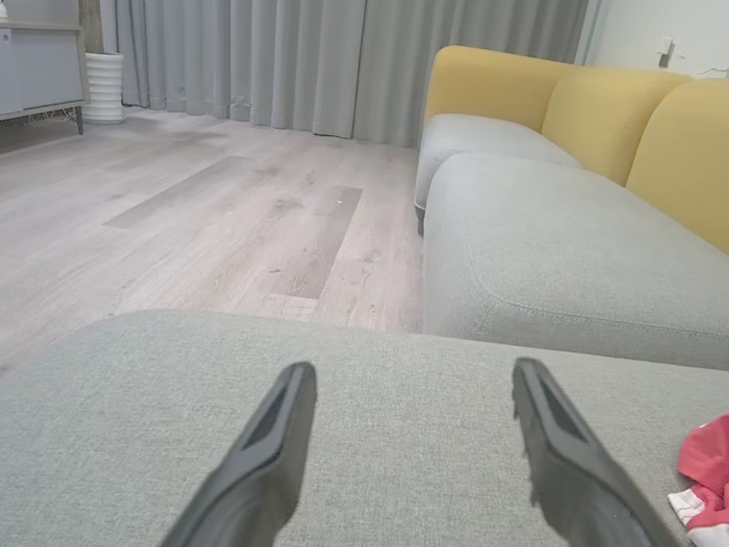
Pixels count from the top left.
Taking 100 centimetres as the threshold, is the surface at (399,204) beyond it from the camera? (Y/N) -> Y
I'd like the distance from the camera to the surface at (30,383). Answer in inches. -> Maybe 14.6 inches.
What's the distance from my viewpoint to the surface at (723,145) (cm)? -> Depth: 111.1 centimetres.
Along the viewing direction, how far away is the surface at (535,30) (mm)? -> I'd say 3424 millimetres.
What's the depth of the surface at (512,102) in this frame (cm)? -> Around 272.5 centimetres.
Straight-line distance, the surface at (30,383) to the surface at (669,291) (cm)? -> Estimated: 74.5 centimetres.
